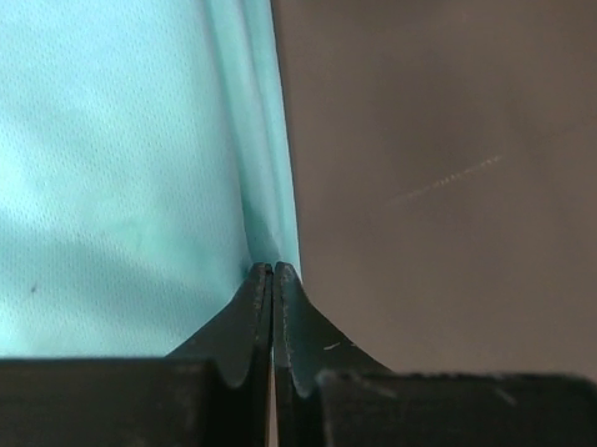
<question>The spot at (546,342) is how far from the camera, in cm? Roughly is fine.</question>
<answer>16</answer>
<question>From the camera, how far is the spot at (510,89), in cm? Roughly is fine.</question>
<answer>16</answer>
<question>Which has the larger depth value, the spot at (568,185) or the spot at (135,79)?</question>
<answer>spot at (568,185)</answer>
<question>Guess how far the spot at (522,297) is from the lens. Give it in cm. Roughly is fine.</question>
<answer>16</answer>
